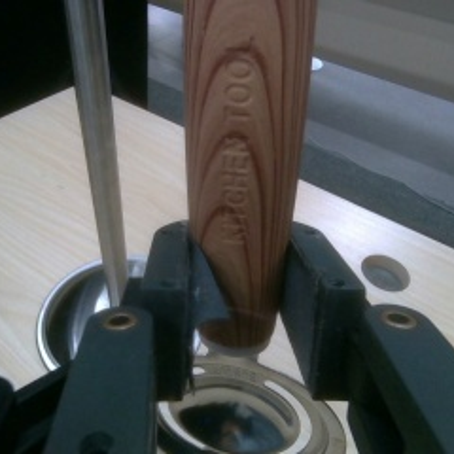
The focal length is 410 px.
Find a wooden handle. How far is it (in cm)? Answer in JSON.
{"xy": [248, 34], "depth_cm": 7.2}
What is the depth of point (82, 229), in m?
0.439
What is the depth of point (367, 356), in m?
0.068
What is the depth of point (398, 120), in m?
1.645
